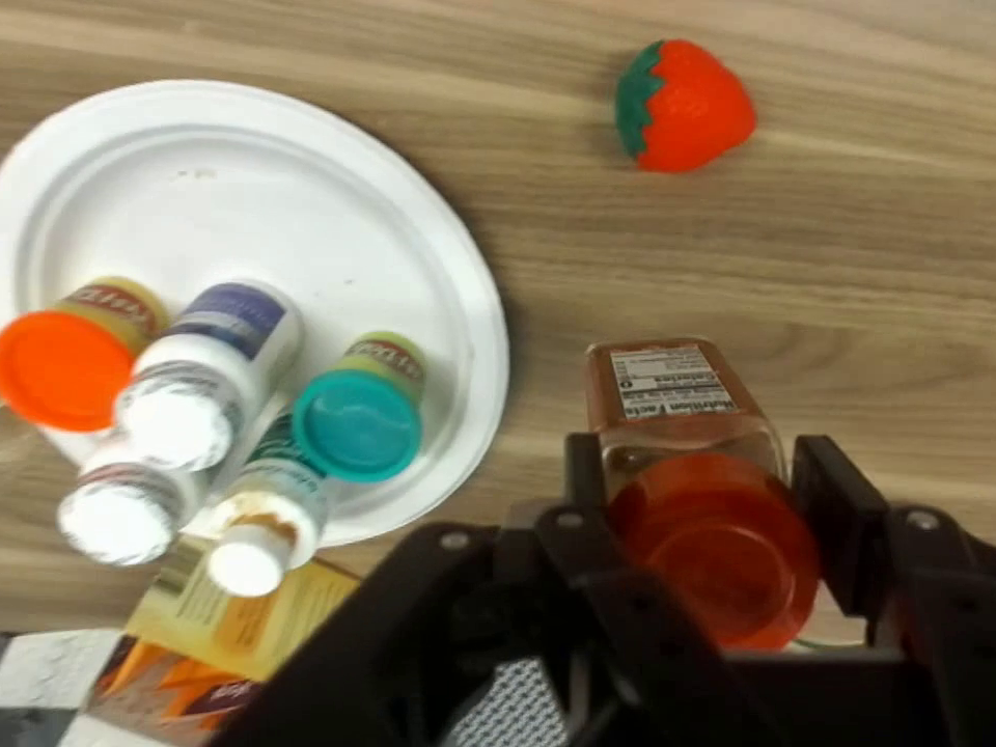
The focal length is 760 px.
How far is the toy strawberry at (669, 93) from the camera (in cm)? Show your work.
Real size ≈ 4.4 cm
Edge pixels: (644, 50), (709, 161)
Size in the image = √((709 − 644)² + (161 − 50)²) = 129 px
Depth = focal length × real size ÷ size in the image = 760 × 4.4 ÷ 129 = 25.9 cm
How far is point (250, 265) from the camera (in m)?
0.33
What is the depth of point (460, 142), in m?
0.30
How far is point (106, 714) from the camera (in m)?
0.36
